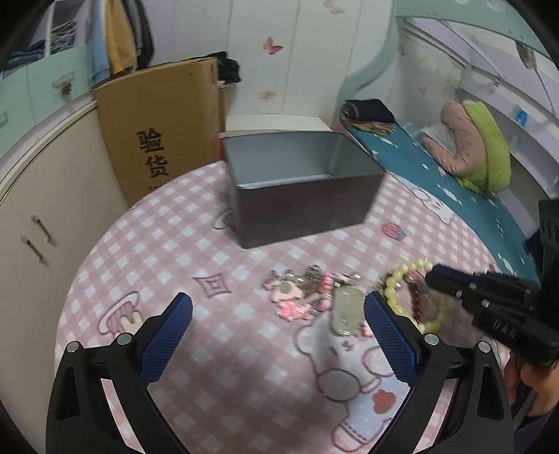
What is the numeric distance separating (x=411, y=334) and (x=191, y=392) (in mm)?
140

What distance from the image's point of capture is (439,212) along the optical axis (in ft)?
0.879

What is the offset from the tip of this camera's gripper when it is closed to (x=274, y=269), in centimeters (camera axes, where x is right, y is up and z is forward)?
(-0.6, 0.4, 5.5)

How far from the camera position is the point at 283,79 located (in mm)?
1153

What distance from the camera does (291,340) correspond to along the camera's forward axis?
14.6 cm

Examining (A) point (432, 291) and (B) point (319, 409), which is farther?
(A) point (432, 291)

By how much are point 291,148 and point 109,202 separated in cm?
88.2

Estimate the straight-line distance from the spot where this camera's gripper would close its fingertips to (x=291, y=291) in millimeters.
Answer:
42

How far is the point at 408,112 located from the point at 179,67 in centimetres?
170.0

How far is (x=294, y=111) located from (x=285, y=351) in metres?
1.530

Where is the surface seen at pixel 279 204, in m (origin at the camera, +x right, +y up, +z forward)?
(-0.001, 0.023, 0.167)

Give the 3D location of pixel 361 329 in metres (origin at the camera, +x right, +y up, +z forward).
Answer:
(0.065, -0.076, 0.152)

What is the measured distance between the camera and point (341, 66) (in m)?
1.093

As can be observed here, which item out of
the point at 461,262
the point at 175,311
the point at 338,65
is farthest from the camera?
the point at 338,65

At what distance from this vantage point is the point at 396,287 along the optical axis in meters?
0.179

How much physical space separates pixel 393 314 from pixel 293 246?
0.127 metres

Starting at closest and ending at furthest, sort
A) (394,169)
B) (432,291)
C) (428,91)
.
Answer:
(432,291)
(394,169)
(428,91)

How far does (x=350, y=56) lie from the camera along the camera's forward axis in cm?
102.4

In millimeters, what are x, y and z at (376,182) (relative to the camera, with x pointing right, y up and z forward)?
(90, 49, 185)

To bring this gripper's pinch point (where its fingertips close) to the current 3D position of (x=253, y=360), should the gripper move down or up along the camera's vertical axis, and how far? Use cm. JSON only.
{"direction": "down", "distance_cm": 5.4}

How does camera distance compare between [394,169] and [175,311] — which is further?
[394,169]

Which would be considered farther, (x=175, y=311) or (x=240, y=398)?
(x=240, y=398)

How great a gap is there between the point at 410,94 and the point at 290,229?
182.5 cm

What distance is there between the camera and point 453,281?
134 mm

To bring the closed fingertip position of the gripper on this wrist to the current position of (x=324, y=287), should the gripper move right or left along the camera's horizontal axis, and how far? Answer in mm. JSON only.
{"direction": "right", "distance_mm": 34}

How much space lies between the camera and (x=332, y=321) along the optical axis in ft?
0.502

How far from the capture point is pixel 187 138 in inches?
27.30
